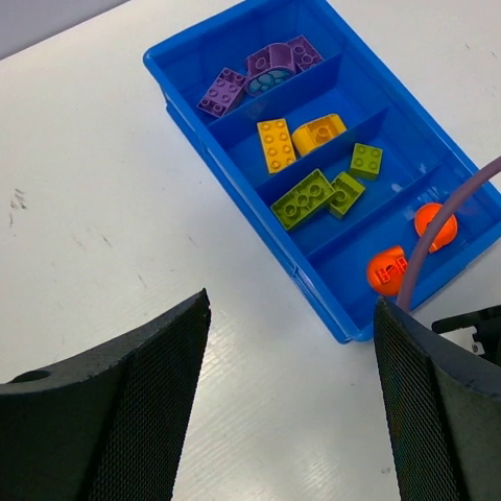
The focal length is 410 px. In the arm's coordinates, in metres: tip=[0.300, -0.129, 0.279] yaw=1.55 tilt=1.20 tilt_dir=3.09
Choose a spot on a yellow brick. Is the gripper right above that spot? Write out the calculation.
Yellow brick: at (276, 138)
Going straight down, the gripper lands at: (280, 356)
Offset right in the picture ≈ -0.013 m
Offset up in the picture ≈ 0.231 m
Picture right, in the arm's axes = (cos(yaw), sin(yaw)) = (cos(1.55), sin(1.55)) = (0.021, 1.000)
Picture up, in the arm's axes = (-sin(yaw), cos(yaw)) = (-1.000, 0.021)
Move = offset right × picture right + offset up × picture up = -0.013 × (0.021, 1.000) + 0.231 × (-1.000, 0.021) = (-0.231, -0.008) m
New position = tip + move = (0.300, -0.129) + (-0.231, -0.008) = (0.069, -0.137) m
Length of the move = √((-0.231)² + (-0.008)²) = 0.231 m
Lined up (within 0.02 m)? 0.231 ≥ 0.02, so no
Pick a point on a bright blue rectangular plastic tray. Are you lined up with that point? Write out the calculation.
Bright blue rectangular plastic tray: at (326, 255)
Going straight down, the gripper lands at: (280, 356)
Offset right in the picture ≈ 0.045 m
Offset up in the picture ≈ 0.106 m
Picture right, in the arm's axes = (cos(yaw), sin(yaw)) = (cos(1.55), sin(1.55)) = (0.021, 1.000)
Picture up, in the arm's axes = (-sin(yaw), cos(yaw)) = (-1.000, 0.021)
Move = offset right × picture right + offset up × picture up = 0.045 × (0.021, 1.000) + 0.106 × (-1.000, 0.021) = (-0.105, 0.047) m
New position = tip + move = (0.300, -0.129) + (-0.105, 0.047) = (0.195, -0.082) m
Length of the move = √((-0.105)² + 0.047²) = 0.115 m
Lined up (within 0.02 m)? 0.115 ≥ 0.02, so no
